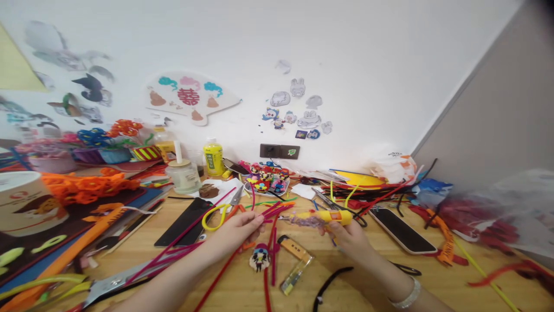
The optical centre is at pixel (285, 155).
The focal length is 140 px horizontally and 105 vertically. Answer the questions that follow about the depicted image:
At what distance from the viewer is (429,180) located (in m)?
0.508

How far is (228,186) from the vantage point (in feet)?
1.538

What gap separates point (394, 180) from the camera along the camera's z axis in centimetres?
55.9

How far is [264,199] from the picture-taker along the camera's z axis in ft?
1.458

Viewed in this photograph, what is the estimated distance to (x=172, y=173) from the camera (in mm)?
406

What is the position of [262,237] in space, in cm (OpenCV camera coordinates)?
(-5.4, 25.5, 32.4)

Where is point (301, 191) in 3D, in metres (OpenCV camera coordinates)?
(0.056, 0.170, 0.485)

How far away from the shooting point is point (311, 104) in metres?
0.503

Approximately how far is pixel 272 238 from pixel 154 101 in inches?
26.44

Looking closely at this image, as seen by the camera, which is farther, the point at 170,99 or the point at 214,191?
the point at 170,99

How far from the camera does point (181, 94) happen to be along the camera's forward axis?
1.535 ft

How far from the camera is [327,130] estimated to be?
564 mm

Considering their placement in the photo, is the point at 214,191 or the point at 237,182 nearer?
the point at 214,191

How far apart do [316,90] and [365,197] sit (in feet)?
1.722

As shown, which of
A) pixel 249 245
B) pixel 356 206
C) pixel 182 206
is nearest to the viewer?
pixel 249 245

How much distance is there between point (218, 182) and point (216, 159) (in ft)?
0.371

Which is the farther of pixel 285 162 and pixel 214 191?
pixel 285 162

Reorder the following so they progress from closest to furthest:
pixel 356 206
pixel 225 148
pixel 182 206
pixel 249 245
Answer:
1. pixel 249 245
2. pixel 182 206
3. pixel 356 206
4. pixel 225 148

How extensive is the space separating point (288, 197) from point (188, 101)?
558 mm

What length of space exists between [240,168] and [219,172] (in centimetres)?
9.5

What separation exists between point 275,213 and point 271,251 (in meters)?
0.115

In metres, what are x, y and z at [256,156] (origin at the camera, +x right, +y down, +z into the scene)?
(-0.128, 0.005, 0.615)

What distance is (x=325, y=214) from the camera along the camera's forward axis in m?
0.236
